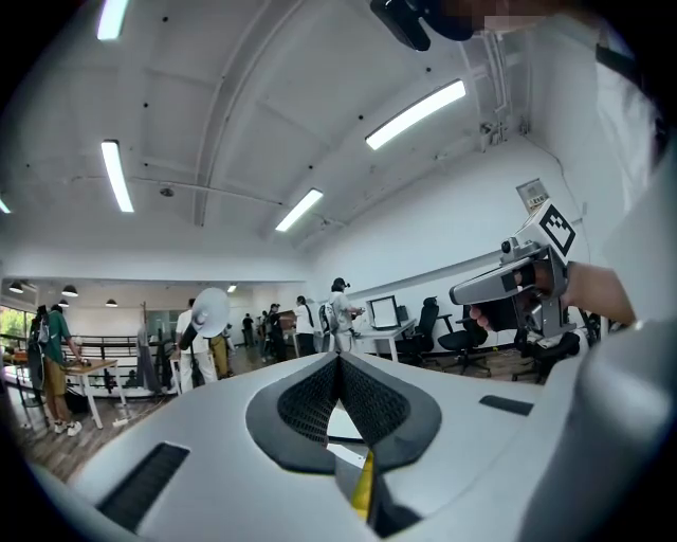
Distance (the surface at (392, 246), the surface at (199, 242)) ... 393.0 centimeters
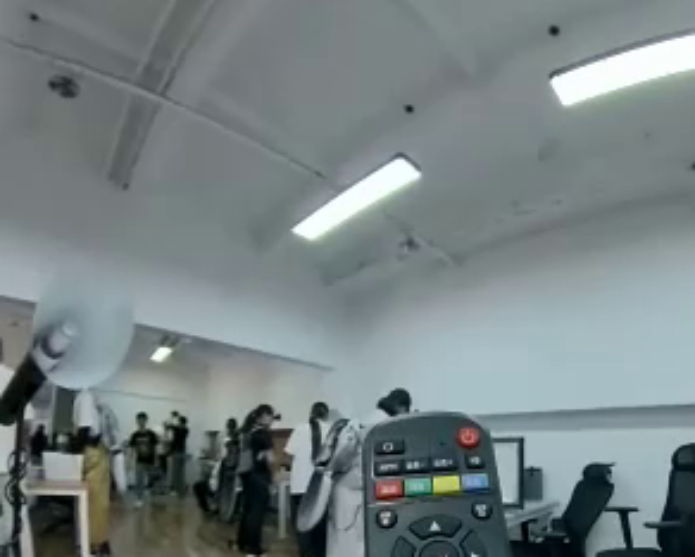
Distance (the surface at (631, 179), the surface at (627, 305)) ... 92.8 centimeters
